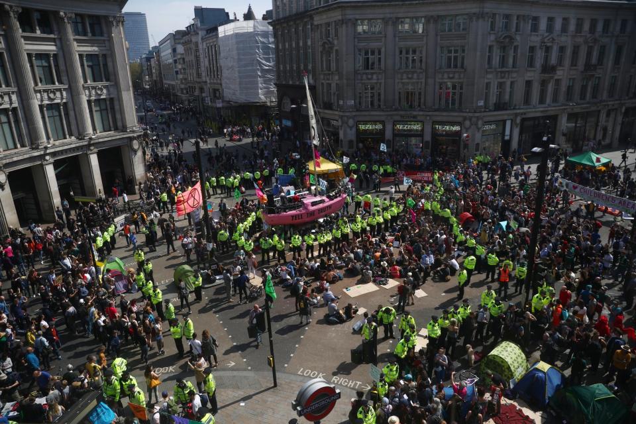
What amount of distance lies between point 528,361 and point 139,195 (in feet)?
106

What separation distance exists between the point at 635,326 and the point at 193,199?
2170 cm

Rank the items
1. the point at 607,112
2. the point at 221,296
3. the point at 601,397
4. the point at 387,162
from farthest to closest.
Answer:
the point at 607,112 > the point at 387,162 > the point at 221,296 > the point at 601,397

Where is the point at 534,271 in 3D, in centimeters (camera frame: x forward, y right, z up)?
(1941, 954, -264)

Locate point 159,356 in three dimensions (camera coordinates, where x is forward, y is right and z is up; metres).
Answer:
(16.73, -5.99, -5.46)

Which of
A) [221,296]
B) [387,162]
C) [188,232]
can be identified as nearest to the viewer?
[221,296]

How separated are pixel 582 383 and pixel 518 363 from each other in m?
2.57

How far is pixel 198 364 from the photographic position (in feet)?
45.8

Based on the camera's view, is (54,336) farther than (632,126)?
No

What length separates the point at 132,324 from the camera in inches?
649

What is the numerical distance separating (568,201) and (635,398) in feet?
68.2

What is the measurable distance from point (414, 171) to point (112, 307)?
2501 centimetres

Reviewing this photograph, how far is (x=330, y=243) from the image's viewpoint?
24656mm

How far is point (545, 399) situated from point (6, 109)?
111ft

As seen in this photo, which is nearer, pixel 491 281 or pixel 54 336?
pixel 54 336

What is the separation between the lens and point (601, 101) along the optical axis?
50062 mm

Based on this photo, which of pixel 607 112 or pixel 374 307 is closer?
pixel 374 307

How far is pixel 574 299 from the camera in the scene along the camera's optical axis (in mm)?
19219

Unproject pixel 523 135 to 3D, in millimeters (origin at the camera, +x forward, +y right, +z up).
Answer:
(46562, 21631, 8072)

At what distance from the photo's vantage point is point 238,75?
70000 millimetres

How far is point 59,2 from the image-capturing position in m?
31.6

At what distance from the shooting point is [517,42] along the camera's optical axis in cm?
4244

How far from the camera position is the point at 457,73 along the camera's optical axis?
42.0m
